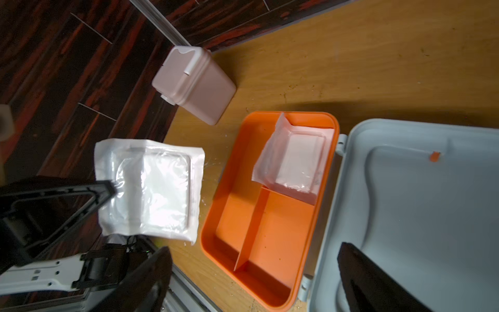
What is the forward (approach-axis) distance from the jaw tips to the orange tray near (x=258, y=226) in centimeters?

Approximately 11.2 centimetres.

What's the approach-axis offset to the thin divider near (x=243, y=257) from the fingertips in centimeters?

Looks like 8.5 centimetres.

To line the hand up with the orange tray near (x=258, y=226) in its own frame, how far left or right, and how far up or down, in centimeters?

Shift 0.7 centimetres to the right and 10.3 centimetres down.

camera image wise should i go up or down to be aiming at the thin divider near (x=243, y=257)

Down, in its own frame.

